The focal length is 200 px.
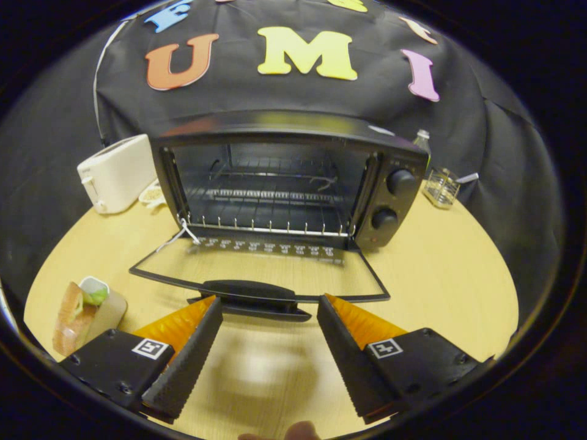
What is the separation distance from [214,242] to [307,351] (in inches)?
9.23

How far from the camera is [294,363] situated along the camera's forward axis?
155 millimetres

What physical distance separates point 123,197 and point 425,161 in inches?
22.46

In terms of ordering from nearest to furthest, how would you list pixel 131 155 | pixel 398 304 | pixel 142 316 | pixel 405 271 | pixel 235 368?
pixel 235 368 → pixel 142 316 → pixel 398 304 → pixel 405 271 → pixel 131 155

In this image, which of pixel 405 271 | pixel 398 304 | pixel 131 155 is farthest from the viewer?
pixel 131 155

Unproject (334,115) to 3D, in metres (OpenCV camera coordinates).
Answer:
(0.152, -0.416, 0.581)

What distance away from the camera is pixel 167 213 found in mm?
362

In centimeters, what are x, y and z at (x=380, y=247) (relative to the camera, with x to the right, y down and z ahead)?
(14.1, 4.9, 29.4)

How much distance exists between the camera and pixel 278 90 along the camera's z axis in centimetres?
51.9

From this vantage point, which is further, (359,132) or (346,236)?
(346,236)

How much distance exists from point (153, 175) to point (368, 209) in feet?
1.728

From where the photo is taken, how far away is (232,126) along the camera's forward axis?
206 millimetres

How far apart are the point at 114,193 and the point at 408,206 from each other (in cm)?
56.3

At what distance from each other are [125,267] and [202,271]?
14.9cm

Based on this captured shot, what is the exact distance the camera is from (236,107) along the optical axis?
54.0 cm

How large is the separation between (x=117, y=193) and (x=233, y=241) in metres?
0.318

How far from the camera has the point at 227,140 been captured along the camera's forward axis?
0.640 feet

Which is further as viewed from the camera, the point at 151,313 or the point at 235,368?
the point at 151,313

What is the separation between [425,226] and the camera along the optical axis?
14.34 inches

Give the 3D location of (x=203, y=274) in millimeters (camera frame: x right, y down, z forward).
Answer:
(-126, 89, 249)

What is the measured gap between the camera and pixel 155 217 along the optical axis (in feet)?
1.140

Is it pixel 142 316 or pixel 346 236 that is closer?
pixel 142 316

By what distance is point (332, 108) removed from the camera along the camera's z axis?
56.5cm
